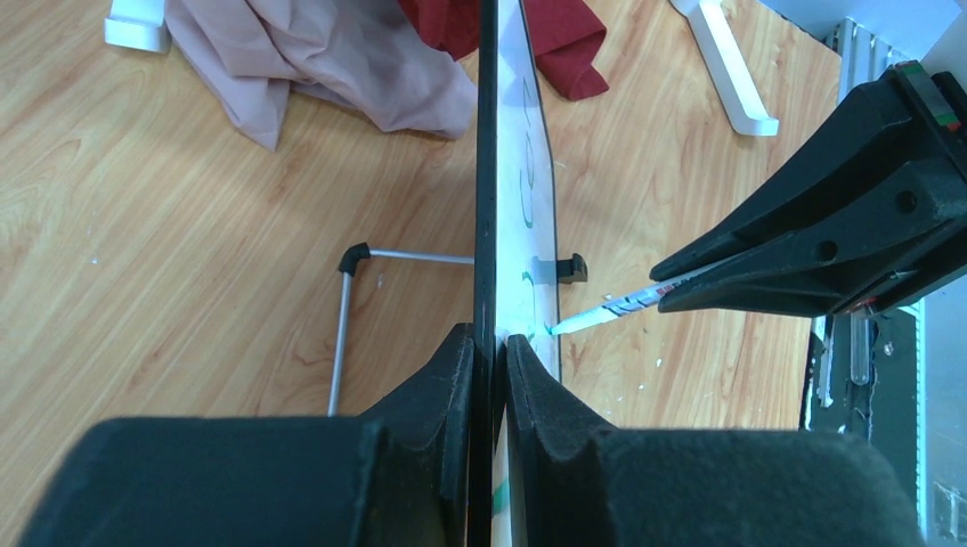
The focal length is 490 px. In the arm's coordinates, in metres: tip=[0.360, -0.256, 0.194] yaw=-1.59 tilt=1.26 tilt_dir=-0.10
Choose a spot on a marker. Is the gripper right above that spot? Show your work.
Marker: pixel (642, 299)
Spot straight below the gripper: (489, 339)
Error right in the picture ≈ 0.096 m
Error up in the picture ≈ 0.046 m
Picture right, in the arm's axes = (cos(yaw), sin(yaw)) = (cos(-1.59), sin(-1.59)) = (-0.019, -1.000)
Picture up, in the arm's axes = (-sin(yaw), cos(yaw)) = (1.000, -0.019)
Move = error right * picture right + error up * picture up = 0.096 * (-0.019, -1.000) + 0.046 * (1.000, -0.019) = (0.044, -0.097) m
Goal = tip + move = (0.360, -0.256) + (0.044, -0.097) = (0.404, -0.353) m
Distance to move = sqrt(0.044^2 + (-0.097)^2) = 0.107 m
Lined up (within 0.02 m)? 0.107 >= 0.02, so no
